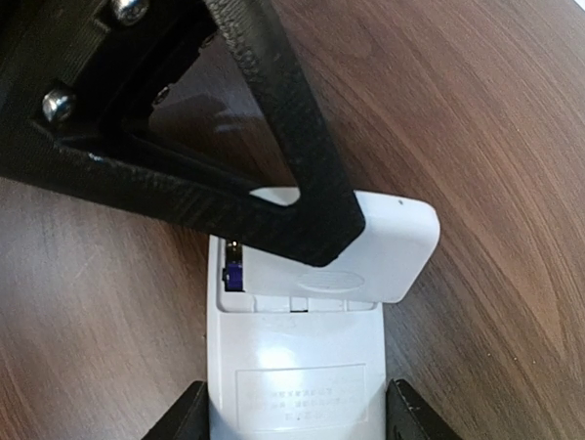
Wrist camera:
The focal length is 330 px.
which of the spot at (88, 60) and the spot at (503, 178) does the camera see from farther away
the spot at (503, 178)

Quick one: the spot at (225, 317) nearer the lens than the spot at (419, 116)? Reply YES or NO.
YES

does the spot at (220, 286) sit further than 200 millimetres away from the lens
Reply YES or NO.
NO

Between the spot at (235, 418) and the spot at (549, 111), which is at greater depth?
the spot at (549, 111)

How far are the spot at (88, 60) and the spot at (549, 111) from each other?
239 millimetres

